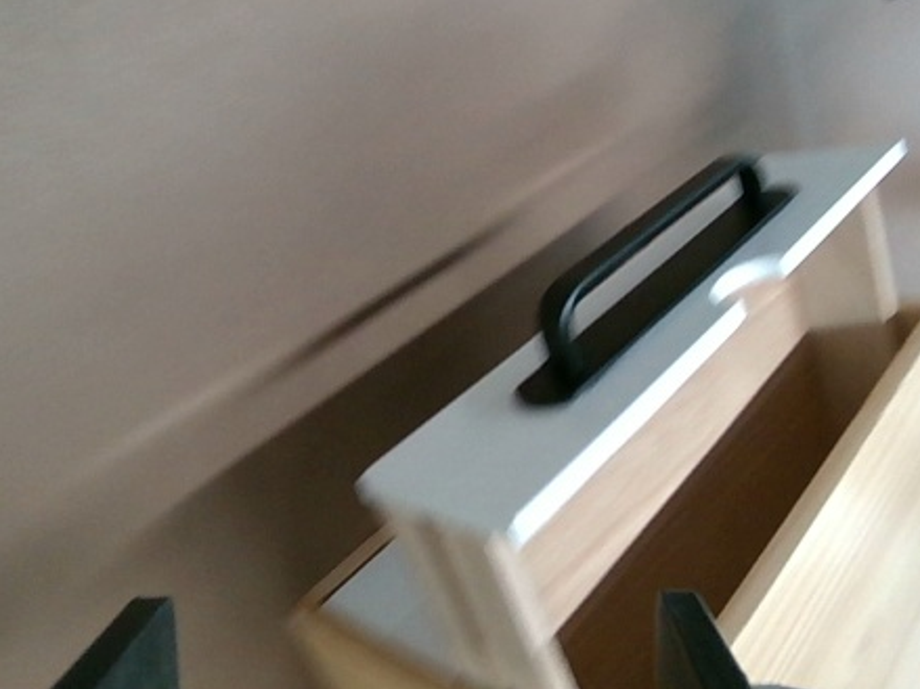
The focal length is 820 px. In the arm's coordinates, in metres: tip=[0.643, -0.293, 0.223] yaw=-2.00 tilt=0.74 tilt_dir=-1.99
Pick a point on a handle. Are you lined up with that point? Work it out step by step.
Handle: pixel (579, 357)
Spot straight below the gripper: (73, 429)
Offset right in the image ~ 0.136 m
Offset up in the image ~ 0.029 m
Image right, in the arm's axes = (cos(yaw), sin(yaw)) = (cos(-2.00), sin(-2.00)) = (-0.416, -0.909)
Image up, in the arm's axes = (-sin(yaw), cos(yaw)) = (0.909, -0.416)
Move = offset right * image right + offset up * image up = 0.136 * (-0.416, -0.909) + 0.029 * (0.909, -0.416) = (-0.030, -0.136) m
Target = tip + move = (0.643, -0.293) + (-0.030, -0.136) = (0.613, -0.429) m
Distance to move = sqrt((-0.030)**2 + (-0.136)**2) = 0.139 m
Lined up (within 0.02 m)? 0.139 >= 0.02, so no
